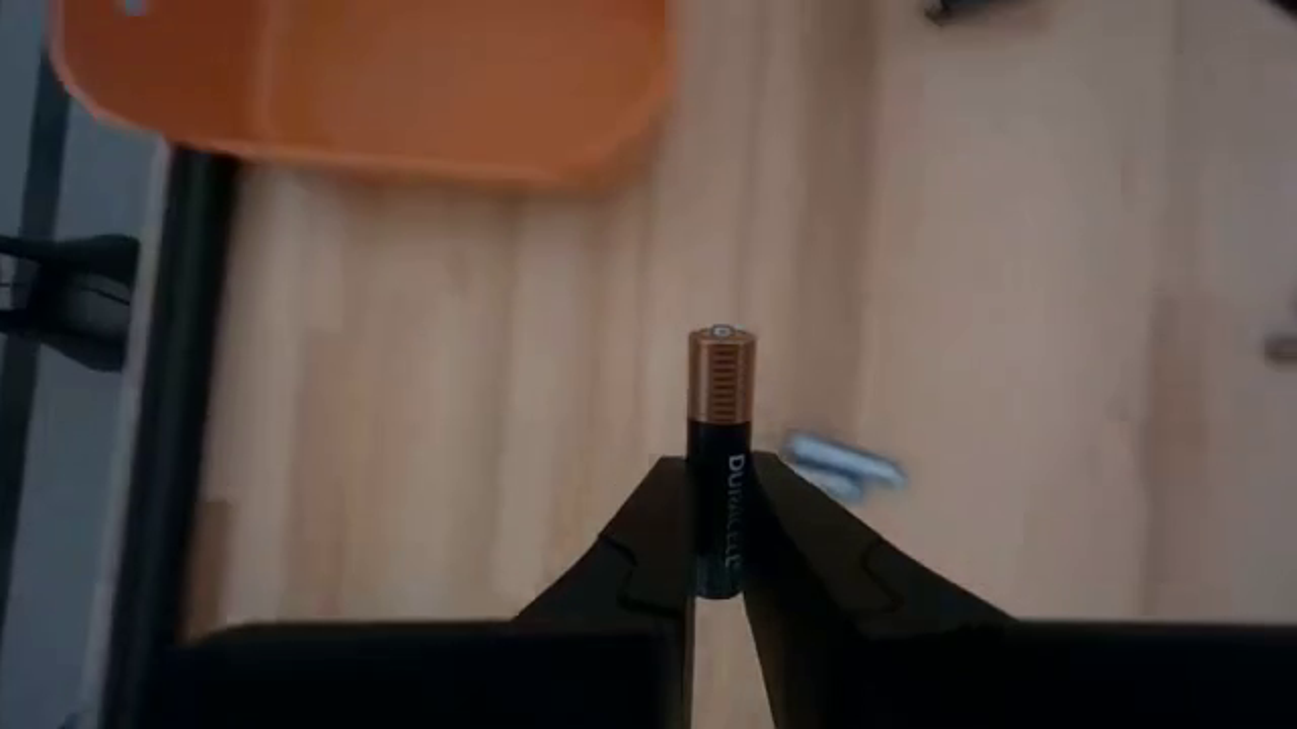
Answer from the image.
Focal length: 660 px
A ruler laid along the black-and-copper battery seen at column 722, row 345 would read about 4.0 cm.
